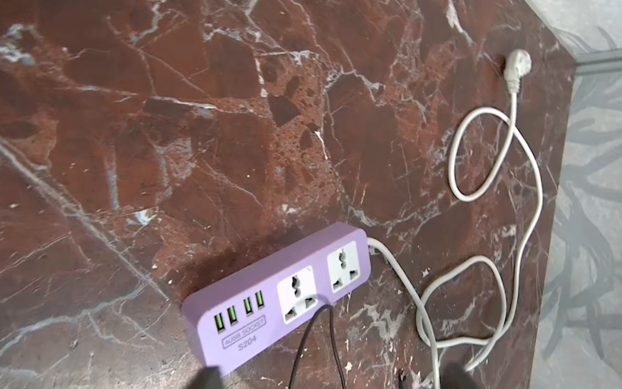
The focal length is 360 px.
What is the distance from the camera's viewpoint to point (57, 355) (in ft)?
0.743

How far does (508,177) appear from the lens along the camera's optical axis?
0.553m

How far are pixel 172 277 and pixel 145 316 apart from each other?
28 mm

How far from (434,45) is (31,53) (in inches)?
14.55

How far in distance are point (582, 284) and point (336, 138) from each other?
67.7cm

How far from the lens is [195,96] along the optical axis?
0.254 meters

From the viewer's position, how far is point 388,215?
0.392m

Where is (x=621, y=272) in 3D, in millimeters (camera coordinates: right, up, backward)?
(588, -137, -663)

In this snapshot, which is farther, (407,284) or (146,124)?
(407,284)

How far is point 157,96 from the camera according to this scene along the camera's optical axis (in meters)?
0.240

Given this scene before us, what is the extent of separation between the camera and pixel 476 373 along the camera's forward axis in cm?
55.4

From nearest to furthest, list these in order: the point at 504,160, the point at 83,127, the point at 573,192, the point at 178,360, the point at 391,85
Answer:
the point at 83,127, the point at 178,360, the point at 391,85, the point at 504,160, the point at 573,192

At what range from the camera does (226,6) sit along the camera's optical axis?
0.850 feet

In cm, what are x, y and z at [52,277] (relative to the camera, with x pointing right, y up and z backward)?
(-14.8, -4.4, -22.0)

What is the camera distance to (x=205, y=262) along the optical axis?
0.900ft

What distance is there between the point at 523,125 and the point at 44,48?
61.3 cm

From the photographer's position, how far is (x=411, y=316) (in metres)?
0.437

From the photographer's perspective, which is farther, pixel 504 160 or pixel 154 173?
pixel 504 160

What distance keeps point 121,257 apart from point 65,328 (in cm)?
4.6

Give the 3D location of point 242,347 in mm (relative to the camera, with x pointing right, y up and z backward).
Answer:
(-48, -101, -266)

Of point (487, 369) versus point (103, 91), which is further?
point (487, 369)

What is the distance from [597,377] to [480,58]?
0.622 m

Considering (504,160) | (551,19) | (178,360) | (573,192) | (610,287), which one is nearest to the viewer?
(178,360)
